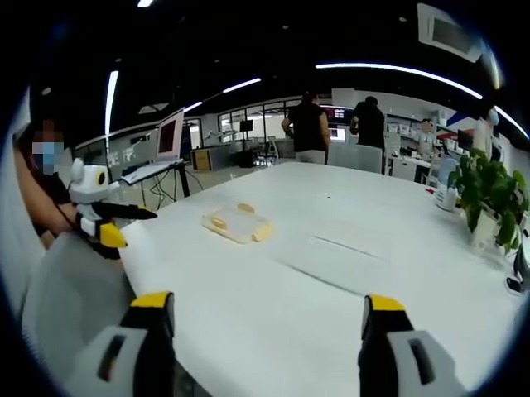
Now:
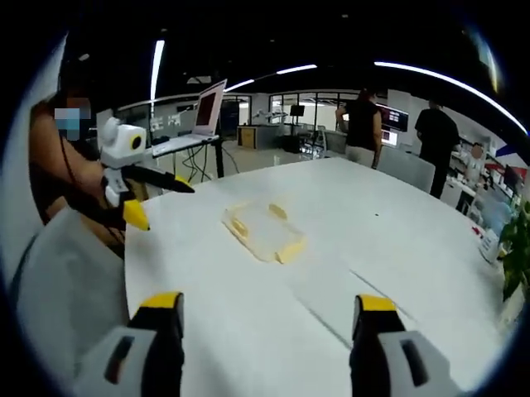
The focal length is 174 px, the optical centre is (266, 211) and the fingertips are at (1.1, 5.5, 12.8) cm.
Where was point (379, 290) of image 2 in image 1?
[345, 245]
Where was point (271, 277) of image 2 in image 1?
[252, 253]
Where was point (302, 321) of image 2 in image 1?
[285, 274]
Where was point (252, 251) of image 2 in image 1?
[232, 238]
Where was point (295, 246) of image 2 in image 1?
[265, 228]
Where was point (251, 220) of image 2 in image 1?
[226, 219]
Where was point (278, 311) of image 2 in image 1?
[265, 272]
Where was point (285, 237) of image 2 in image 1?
[255, 224]
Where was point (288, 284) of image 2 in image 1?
[268, 254]
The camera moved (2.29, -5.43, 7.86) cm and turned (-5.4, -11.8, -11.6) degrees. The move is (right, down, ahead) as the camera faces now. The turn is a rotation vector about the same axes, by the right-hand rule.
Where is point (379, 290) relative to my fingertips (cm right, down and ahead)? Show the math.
Match in image 1: (345, 245)
Lens distortion: too large to triangulate
Depth by eye ≈ 21.8 cm
Right of the camera ≈ 18.4 cm
Down from the camera ≈ 13.0 cm
From the fingertips = (right, down, depth) - fingertips = (18.4, 13.0, 21.8) - (1.1, 5.5, 12.8) = (17.3, 7.5, 9.0) cm
Would closing now pinch that exact spot? no
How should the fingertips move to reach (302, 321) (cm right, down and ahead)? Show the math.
Match in image 1: (285, 274)
Lens distortion: too large to triangulate
Depth by eye ≈ 19.1 cm
Right of the camera ≈ 4.7 cm
Down from the camera ≈ 14.4 cm
From the fingertips = (right, down, depth) - fingertips = (4.7, 14.4, 19.1) - (1.1, 5.5, 12.8) = (3.6, 8.9, 6.3) cm
Would closing now pinch that exact spot? no
